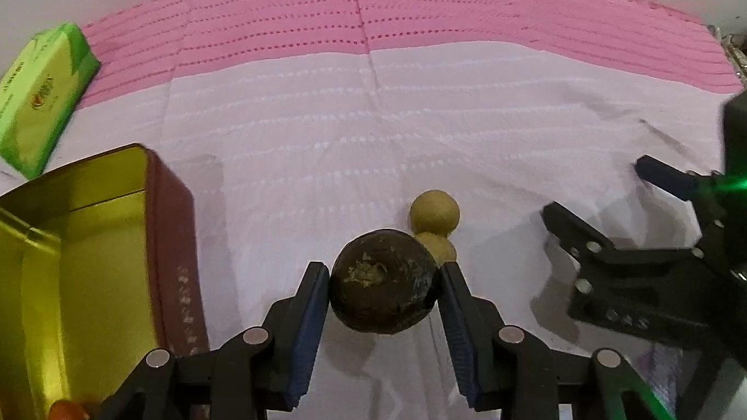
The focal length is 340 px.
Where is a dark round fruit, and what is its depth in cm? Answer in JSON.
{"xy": [383, 287], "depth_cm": 10.9}
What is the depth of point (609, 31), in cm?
28.9
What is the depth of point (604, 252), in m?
0.139
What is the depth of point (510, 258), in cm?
17.8
